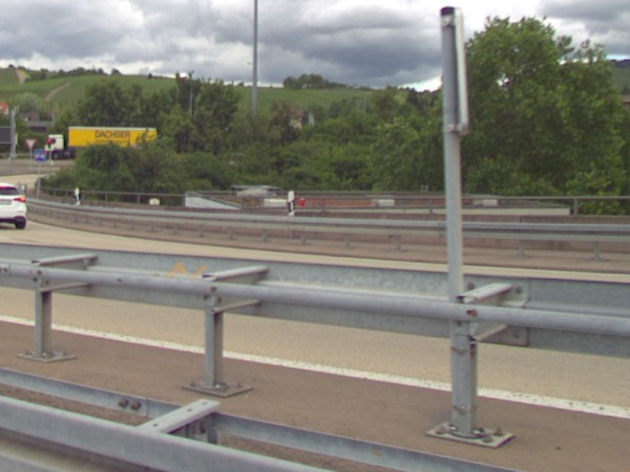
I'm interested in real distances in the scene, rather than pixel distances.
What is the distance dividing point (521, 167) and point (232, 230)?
53.6 metres

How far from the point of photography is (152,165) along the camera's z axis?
68.8 m

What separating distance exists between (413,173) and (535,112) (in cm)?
919

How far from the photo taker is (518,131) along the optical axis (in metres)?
65.2

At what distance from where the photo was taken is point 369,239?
2095 centimetres

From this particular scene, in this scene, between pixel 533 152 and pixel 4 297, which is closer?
pixel 4 297

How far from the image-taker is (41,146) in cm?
4544

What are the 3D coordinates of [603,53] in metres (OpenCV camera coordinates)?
(18.54, -11.77, 62.59)

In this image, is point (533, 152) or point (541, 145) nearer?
point (541, 145)

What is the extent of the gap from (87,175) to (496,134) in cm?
2967

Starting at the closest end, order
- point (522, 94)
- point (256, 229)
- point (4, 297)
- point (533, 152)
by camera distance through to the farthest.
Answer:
point (4, 297)
point (256, 229)
point (522, 94)
point (533, 152)

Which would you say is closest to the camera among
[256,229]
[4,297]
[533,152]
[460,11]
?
[460,11]

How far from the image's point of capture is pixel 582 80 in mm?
61553

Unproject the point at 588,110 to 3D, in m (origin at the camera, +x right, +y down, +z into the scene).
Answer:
(17.26, -8.01, 61.63)

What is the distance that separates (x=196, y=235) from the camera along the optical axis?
24.6 metres

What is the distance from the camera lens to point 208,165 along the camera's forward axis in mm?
78437

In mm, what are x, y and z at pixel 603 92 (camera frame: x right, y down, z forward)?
(18781, -9467, 63550)

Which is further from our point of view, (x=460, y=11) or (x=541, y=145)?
(x=541, y=145)

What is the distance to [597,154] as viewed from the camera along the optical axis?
63.8m

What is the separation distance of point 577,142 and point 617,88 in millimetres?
5160

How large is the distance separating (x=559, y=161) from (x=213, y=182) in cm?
2775

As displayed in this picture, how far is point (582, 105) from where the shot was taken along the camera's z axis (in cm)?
6200

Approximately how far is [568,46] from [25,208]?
4774cm
